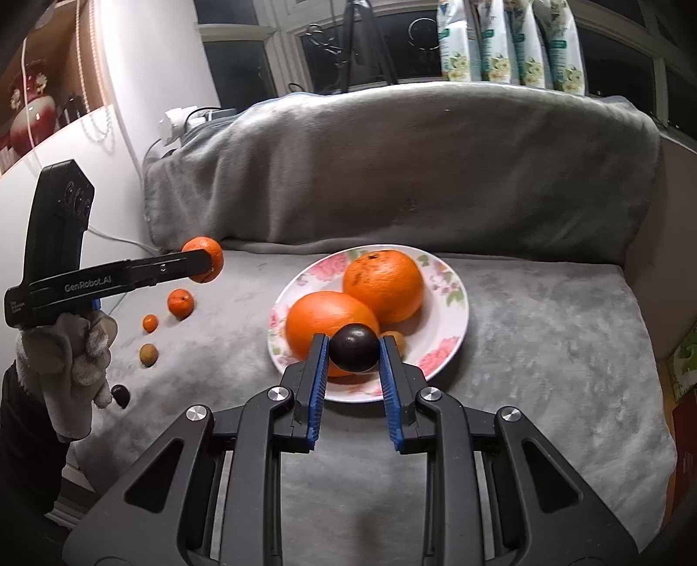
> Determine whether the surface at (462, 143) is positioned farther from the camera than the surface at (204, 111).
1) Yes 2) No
2
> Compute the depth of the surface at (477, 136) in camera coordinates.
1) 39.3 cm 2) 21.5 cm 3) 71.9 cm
2
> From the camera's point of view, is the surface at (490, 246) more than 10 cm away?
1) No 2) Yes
2
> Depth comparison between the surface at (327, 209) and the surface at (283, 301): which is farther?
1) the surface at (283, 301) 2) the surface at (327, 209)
2
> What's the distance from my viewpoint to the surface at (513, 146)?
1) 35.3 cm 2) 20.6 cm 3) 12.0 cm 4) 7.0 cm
2
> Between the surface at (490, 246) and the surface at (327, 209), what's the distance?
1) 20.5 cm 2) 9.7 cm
1
